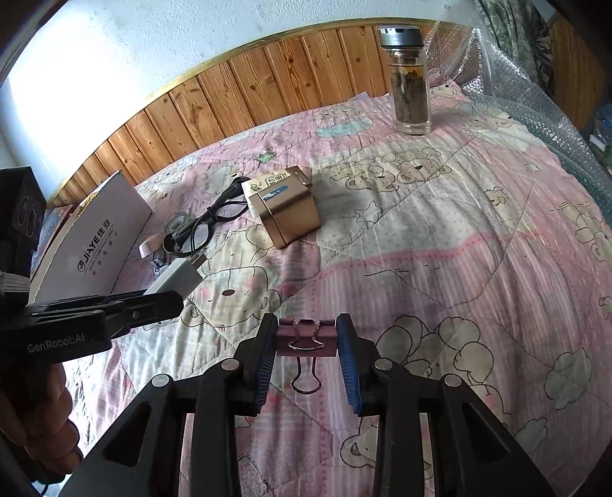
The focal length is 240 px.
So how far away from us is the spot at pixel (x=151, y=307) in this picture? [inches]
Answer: About 4.9 inches.
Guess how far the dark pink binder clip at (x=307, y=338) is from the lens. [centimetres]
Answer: About 11.6 centimetres.
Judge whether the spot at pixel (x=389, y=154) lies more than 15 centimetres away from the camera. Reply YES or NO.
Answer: YES.
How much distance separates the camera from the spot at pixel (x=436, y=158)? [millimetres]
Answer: About 259 millimetres.
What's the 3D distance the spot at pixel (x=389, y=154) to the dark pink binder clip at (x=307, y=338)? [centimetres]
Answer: About 28.0 centimetres.
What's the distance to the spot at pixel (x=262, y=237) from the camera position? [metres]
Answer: About 0.253 metres.
